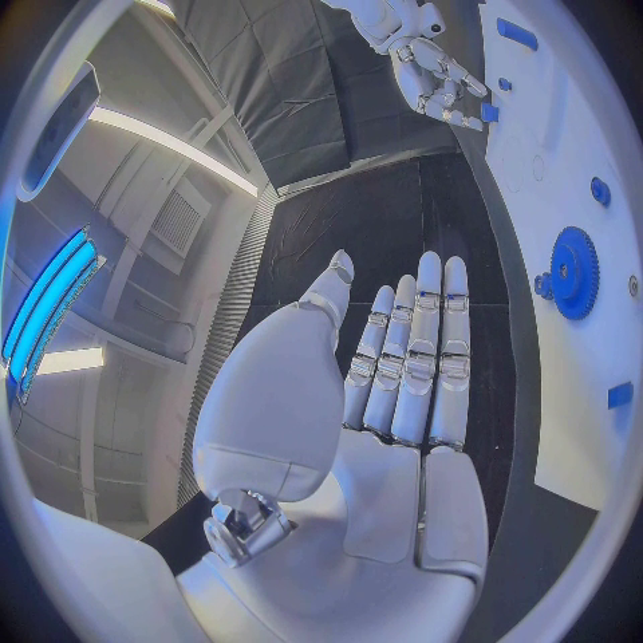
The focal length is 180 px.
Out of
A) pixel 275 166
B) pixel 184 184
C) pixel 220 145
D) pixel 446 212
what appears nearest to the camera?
pixel 446 212

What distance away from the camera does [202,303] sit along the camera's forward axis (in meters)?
1.455

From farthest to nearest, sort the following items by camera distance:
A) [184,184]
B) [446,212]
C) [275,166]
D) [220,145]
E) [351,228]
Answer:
[220,145]
[184,184]
[275,166]
[351,228]
[446,212]

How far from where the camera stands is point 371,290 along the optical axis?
744 millimetres

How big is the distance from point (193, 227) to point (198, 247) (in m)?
0.209

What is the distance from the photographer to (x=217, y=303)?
1372 mm

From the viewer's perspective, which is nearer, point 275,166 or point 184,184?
point 275,166

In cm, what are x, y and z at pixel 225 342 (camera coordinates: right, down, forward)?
(-68.4, 11.0, 114.5)

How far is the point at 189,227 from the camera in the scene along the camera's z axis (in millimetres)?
1558

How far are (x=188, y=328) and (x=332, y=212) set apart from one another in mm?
1434

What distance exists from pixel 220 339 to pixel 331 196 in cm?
110.7

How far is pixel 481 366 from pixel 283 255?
1128mm

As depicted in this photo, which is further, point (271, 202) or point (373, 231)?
point (271, 202)

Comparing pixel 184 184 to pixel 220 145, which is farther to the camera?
pixel 220 145

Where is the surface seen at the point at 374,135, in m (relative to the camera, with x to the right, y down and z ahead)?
(0.327, -0.989, 0.946)

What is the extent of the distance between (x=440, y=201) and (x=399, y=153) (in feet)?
1.586

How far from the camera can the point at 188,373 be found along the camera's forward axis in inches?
48.26

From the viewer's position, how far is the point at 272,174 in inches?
45.82

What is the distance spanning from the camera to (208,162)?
3.840 ft

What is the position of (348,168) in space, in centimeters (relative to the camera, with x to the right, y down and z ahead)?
(16.6, -85.8, 109.2)

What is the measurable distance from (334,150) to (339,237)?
0.543 m

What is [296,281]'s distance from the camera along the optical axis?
3.233 ft

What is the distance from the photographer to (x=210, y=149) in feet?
5.341
